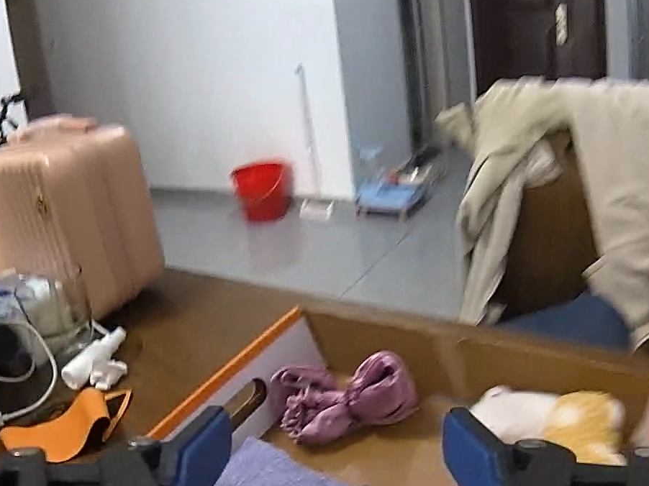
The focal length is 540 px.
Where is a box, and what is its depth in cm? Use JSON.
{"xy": [454, 361], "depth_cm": 44.0}
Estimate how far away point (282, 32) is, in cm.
263.3
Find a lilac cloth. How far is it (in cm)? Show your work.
Position in the image: (319, 413)
Endpoints: (284, 409), (415, 387)
Size in pixels = √((415 - 284)² + (409 - 387)²) = 133 px
Physical size ≈ 10.7 cm
Distance from the camera = focal length × physical size / size in pixels = 540 × 10.7 / 133 = 43.4 cm
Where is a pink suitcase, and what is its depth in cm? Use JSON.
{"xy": [58, 203], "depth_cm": 55.3}
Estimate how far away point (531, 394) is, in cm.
38.7
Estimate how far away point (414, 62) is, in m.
3.475
